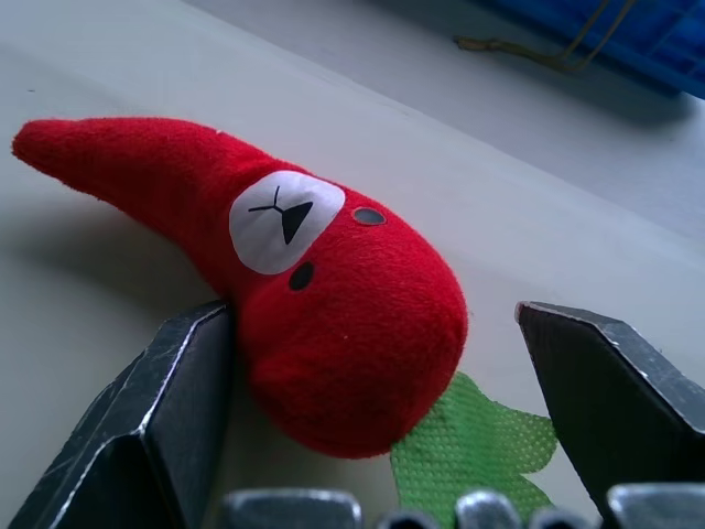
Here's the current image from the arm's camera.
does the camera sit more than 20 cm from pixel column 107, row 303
nope

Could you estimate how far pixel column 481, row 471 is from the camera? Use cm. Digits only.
9.1

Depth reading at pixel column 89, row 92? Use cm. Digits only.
12.5

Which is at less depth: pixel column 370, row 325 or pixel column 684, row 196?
pixel column 370, row 325

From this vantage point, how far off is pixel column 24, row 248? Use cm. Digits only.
10.0

